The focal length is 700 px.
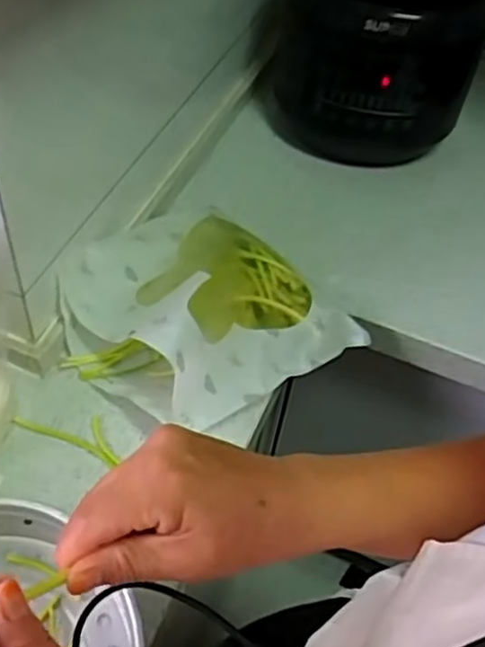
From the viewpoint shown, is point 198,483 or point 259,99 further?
point 259,99

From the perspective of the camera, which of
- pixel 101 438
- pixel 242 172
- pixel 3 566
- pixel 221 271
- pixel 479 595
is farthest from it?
pixel 242 172

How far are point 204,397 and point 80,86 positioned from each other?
1.673 feet

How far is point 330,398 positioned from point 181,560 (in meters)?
0.715

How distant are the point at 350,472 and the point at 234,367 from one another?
0.367 meters

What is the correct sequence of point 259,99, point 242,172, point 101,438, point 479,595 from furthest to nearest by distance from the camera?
point 259,99
point 242,172
point 101,438
point 479,595

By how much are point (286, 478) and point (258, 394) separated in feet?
1.220

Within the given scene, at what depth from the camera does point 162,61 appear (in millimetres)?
917

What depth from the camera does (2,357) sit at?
2.453 feet

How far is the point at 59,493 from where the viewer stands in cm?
66.7

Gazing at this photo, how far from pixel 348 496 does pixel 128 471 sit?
0.110m

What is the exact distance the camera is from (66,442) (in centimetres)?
70.5

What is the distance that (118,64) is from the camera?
913 mm

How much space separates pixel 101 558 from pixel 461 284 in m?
0.696

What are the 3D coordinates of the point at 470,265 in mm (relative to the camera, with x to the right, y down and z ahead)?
(293, -75, 928)

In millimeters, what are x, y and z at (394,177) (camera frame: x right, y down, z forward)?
(221, -213, 1037)

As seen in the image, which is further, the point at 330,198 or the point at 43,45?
the point at 330,198

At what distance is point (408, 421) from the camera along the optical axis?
1020 mm

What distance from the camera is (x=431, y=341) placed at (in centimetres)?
83.4

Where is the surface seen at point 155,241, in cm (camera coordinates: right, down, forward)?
(-10.3, -9.8, 82.9)

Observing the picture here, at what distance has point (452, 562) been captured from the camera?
1.043ft

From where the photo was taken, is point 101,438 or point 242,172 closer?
point 101,438

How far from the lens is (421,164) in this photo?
1.046 metres
